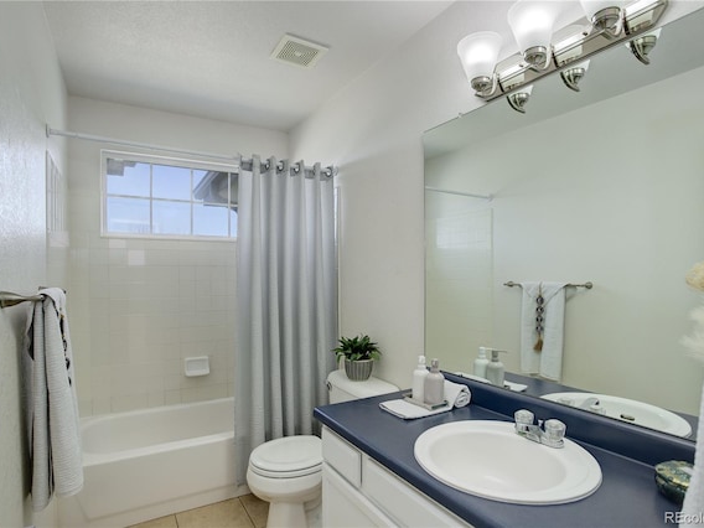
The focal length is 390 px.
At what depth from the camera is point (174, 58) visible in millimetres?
2195

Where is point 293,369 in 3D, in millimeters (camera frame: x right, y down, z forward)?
(-371, 666, 2457)

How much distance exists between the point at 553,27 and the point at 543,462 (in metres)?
1.38

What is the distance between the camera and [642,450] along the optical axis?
1.06 m

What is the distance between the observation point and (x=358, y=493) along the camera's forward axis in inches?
49.8

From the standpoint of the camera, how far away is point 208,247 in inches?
122

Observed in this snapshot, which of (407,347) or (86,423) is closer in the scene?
(407,347)

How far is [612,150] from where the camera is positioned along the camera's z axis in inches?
47.1

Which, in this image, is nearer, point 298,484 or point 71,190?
point 298,484

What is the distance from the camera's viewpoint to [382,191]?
218 centimetres

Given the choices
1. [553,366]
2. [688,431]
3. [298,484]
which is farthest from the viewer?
[298,484]

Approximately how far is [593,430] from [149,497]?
87.4 inches

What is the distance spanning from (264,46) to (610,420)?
7.30 feet

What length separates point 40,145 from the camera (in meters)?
1.64

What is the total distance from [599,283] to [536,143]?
1.77 ft

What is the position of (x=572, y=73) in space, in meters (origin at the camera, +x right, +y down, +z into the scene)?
(0.71, -0.62, 1.28)

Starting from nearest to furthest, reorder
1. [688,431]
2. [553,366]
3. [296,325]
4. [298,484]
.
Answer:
[688,431] → [553,366] → [298,484] → [296,325]

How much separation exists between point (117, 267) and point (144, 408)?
1.05 metres

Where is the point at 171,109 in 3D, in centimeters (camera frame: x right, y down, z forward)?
(-135, -115, 291)

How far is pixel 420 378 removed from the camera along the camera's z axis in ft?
5.07

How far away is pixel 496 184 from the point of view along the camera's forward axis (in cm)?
155

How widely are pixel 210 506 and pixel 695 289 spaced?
2.55m

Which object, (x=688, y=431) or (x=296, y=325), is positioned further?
(x=296, y=325)
